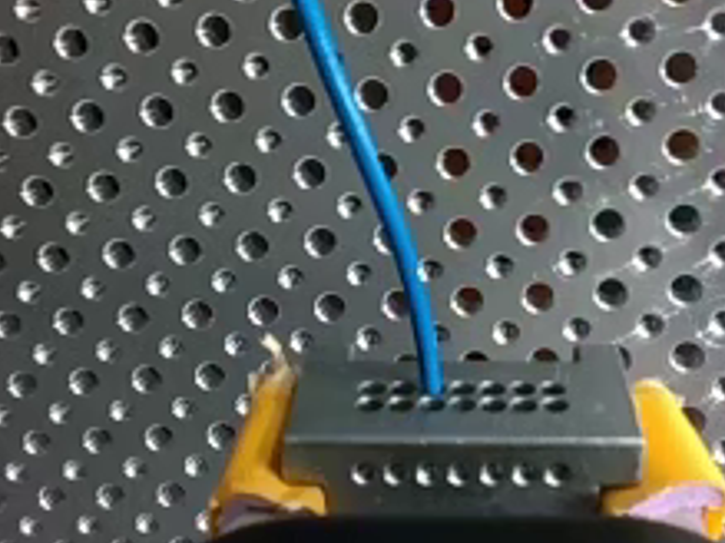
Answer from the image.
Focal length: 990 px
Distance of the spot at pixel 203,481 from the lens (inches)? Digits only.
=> 12.5
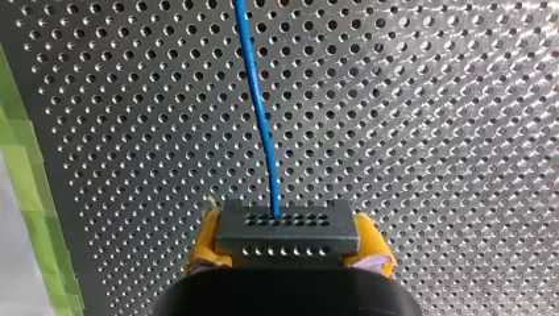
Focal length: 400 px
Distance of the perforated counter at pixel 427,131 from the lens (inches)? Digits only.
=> 14.9
